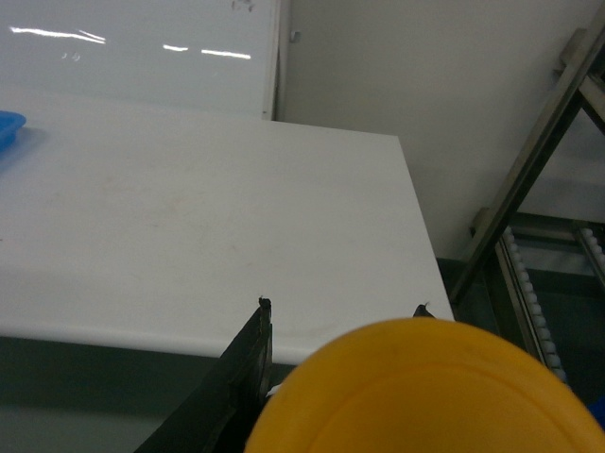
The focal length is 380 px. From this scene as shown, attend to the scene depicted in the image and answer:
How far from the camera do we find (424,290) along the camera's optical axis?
44.7 centimetres

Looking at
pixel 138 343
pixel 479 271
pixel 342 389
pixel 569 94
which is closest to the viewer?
pixel 342 389

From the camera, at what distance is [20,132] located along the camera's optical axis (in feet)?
1.94

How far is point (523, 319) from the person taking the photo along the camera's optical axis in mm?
986

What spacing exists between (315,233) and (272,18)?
0.43m

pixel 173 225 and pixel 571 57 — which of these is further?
pixel 571 57

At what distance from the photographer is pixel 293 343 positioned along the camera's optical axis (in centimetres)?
37.3

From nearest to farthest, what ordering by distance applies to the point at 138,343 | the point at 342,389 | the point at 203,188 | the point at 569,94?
the point at 342,389 < the point at 138,343 < the point at 203,188 < the point at 569,94

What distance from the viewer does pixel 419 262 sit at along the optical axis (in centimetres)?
48.2

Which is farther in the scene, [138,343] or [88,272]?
[88,272]

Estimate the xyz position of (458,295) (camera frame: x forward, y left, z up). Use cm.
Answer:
(125.7, -49.8, -19.8)

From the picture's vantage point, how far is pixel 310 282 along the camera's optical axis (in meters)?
0.43

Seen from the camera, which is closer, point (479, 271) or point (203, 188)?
point (203, 188)

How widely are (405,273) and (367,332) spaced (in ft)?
1.34

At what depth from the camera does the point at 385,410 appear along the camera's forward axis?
5.8cm

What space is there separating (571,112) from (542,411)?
99.5 centimetres

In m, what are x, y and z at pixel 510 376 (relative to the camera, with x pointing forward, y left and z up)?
(0.062, -0.033, -0.023)

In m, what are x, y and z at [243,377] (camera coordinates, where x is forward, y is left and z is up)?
(0.073, 0.013, -0.027)

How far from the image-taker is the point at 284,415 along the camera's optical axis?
0.06m

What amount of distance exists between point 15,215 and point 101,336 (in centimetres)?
22.4

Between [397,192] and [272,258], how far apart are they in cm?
24.8

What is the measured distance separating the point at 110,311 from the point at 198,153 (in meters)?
0.32

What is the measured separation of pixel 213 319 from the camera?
1.256 ft
